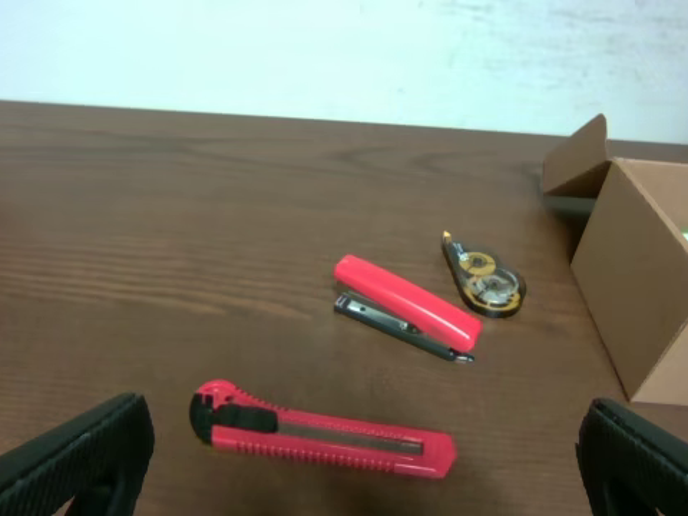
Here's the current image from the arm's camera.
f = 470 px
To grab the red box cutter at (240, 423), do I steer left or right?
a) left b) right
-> a
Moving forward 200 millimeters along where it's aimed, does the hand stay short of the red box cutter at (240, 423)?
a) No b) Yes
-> a
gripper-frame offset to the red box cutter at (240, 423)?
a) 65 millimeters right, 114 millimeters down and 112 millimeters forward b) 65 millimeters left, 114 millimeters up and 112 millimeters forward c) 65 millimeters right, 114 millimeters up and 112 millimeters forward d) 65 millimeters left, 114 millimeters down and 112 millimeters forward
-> d
